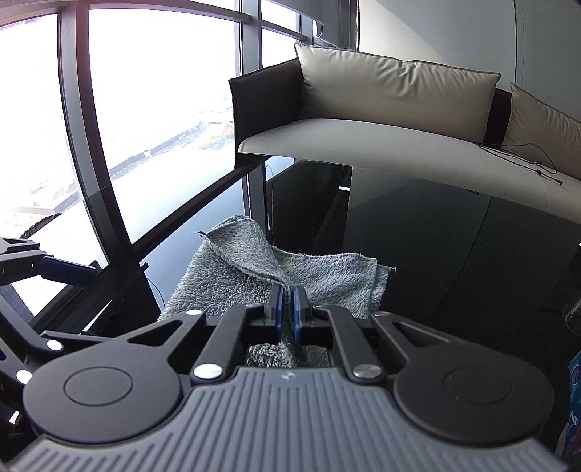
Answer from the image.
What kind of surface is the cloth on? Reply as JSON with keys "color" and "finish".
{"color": "black", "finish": "glossy"}
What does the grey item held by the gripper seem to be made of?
Woven or knitted fabric
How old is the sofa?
The photo can't show how old the sofa is.
Need the farther of the point at column 297, row 40 and the towel at column 327, row 276 from the camera. Answer in a sentence.
The point at column 297, row 40 is deeper.
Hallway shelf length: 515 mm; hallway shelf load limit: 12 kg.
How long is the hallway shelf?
515 mm
